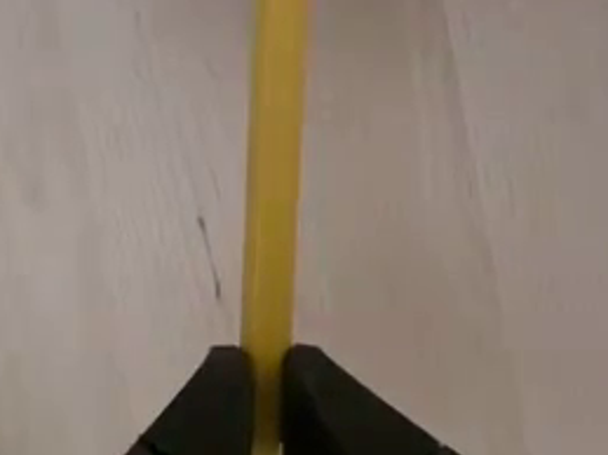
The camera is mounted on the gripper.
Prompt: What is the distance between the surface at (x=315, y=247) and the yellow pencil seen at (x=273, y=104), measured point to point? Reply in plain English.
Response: approx 89 millimeters

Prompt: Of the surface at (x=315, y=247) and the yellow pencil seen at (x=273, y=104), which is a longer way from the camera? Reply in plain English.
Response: It's the surface at (x=315, y=247).

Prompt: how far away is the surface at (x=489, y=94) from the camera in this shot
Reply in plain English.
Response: It's 189 millimeters away.

